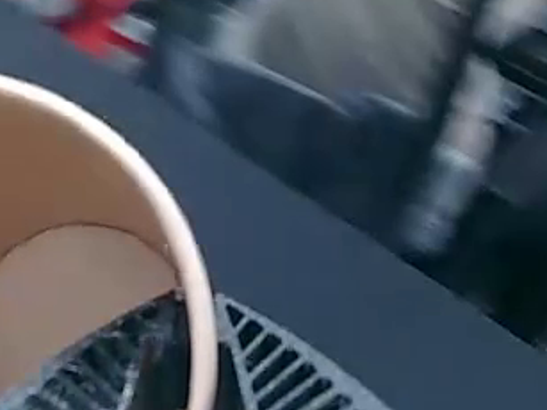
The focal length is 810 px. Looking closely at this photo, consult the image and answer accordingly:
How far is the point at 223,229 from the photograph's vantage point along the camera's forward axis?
1.877 feet

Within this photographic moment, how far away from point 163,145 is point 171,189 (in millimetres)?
57

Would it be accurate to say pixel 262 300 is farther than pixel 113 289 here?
Yes

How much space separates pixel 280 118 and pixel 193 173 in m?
0.32

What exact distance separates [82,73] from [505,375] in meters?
0.41

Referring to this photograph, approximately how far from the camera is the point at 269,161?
935mm

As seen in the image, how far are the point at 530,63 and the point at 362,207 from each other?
60.7 cm

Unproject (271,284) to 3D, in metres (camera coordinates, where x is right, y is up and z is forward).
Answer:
(-0.001, -0.053, 0.541)

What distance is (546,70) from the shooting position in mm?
1379

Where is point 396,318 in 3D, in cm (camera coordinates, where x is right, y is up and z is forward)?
(8.2, -7.6, 54.8)

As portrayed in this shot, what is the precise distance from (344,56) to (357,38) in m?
0.03

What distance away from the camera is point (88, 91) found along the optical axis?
665mm

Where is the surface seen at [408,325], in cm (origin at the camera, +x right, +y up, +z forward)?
(9.0, -8.0, 54.7)

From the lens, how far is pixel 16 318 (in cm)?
18.9

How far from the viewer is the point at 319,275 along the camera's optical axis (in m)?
0.56

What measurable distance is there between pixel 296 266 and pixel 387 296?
0.215 feet

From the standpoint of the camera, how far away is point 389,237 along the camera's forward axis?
949 millimetres

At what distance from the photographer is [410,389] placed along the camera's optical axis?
0.50 metres

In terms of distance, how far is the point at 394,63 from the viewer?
84.7 cm
